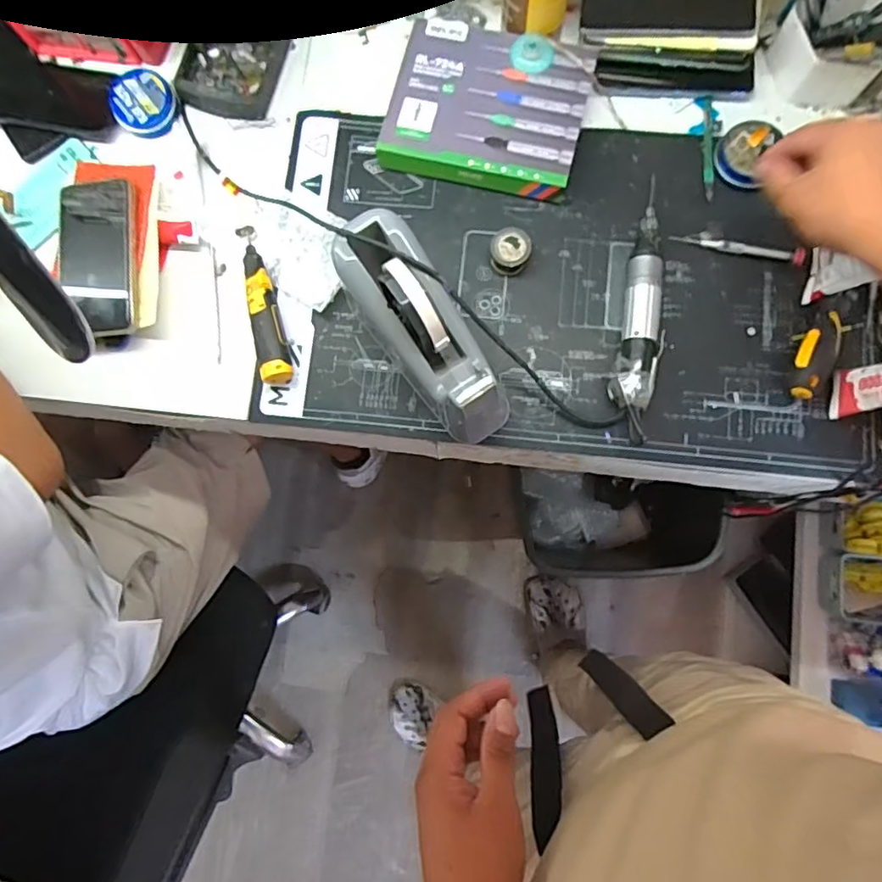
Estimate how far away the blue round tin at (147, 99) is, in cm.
59.5
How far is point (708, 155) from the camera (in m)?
0.572
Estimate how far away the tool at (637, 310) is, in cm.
54.1
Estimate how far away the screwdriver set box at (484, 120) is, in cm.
57.6
